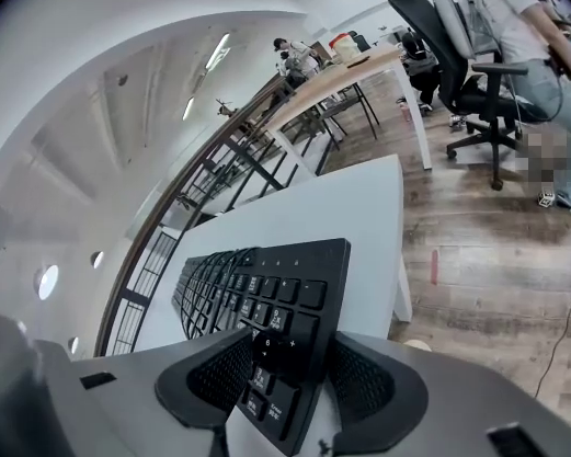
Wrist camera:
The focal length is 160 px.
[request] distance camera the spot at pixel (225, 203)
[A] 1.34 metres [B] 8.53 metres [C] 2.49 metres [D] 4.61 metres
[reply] [D]
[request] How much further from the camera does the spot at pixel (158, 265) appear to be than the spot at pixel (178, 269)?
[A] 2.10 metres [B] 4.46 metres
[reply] [B]
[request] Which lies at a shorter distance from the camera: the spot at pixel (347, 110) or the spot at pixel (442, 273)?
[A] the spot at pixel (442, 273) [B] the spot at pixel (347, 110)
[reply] [A]
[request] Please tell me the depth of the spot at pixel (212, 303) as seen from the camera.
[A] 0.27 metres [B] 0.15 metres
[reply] [B]
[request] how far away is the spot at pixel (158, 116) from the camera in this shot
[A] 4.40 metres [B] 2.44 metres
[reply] [A]
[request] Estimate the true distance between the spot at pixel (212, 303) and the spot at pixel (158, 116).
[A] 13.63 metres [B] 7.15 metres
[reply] [B]
